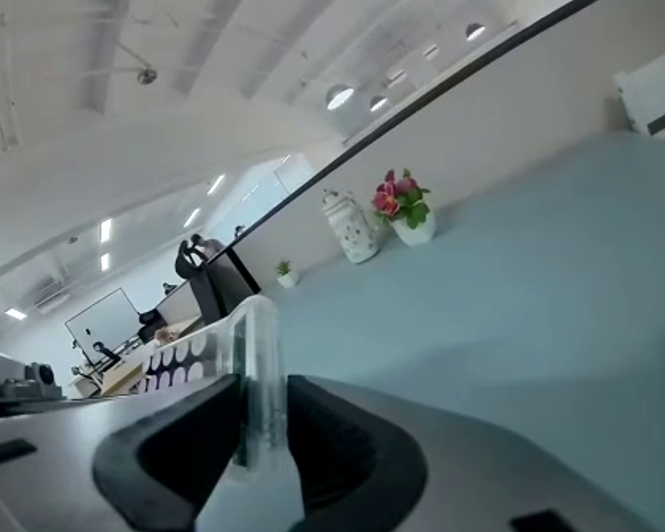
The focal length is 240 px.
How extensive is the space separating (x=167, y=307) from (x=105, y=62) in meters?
2.708

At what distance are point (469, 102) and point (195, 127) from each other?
3.671m

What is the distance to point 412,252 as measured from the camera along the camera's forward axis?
480 mm

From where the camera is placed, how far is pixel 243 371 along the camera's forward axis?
0.101m

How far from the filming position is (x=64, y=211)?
52.02 inches

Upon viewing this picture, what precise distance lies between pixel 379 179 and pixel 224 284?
860 millimetres

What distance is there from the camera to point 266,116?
4.125 meters

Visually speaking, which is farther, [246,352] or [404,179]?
[404,179]

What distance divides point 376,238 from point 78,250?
538.8cm

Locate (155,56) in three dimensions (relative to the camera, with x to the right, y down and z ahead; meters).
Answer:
(-1.945, -2.577, 1.729)

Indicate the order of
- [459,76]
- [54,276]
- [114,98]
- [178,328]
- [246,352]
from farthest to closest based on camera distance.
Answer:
[54,276] > [114,98] > [178,328] > [459,76] > [246,352]

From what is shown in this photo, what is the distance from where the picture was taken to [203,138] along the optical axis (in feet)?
9.366

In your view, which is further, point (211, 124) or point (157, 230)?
point (157, 230)

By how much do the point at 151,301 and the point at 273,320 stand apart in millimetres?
5655

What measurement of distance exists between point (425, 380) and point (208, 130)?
3.993 m

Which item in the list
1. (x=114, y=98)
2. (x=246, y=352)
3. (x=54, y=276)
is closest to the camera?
(x=246, y=352)

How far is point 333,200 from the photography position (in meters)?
0.561

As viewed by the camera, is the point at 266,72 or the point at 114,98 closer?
the point at 114,98

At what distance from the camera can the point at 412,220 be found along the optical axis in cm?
43.2

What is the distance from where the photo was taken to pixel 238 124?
11.432 feet

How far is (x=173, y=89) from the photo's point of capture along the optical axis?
243.8 centimetres

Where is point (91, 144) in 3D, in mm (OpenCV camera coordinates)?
(-2597, -1378, 1577)

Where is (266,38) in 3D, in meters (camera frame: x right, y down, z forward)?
(-0.790, -3.545, 2.723)
